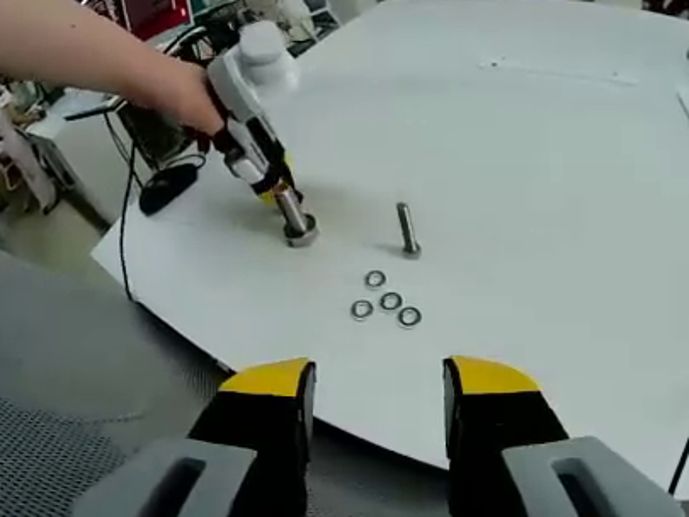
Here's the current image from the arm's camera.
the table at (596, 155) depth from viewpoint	33 cm.
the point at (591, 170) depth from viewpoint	32 cm.
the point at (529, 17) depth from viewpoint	64 cm.
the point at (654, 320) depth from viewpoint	21 cm.
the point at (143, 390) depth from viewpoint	32 cm.
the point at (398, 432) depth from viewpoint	23 cm.
